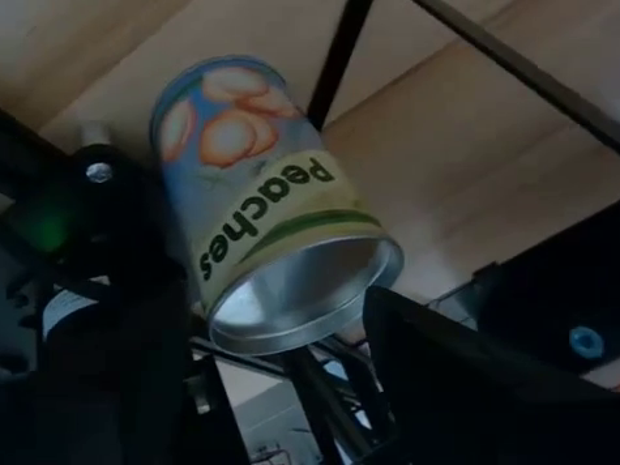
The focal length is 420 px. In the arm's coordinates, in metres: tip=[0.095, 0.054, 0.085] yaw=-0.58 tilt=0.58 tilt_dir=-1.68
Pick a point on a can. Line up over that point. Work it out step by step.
Can: pixel (290, 247)
Spot straight below the gripper: (264, 252)
Gap right in the image ≈ 0.007 m
Gap up in the image ≈ 0.004 m
Image right, in the arm's axes = (cos(yaw), sin(yaw)) = (cos(-0.58), sin(-0.58)) = (0.836, -0.548)
Image up, in the arm's axes = (-sin(yaw), cos(yaw)) = (0.548, 0.836)
Move = gap right × image right + gap up × image up = 0.007 × (0.836, -0.548) + 0.004 × (0.548, 0.836) = (0.008, 0.000) m
New position = tip + move = (0.095, 0.054) + (0.008, 0.000) = (0.103, 0.054) m
Length of the move = √(0.008² + 0.000²) = 0.008 m
Already lined up (within 0.02 m)? 0.008 < 0.02, so yes
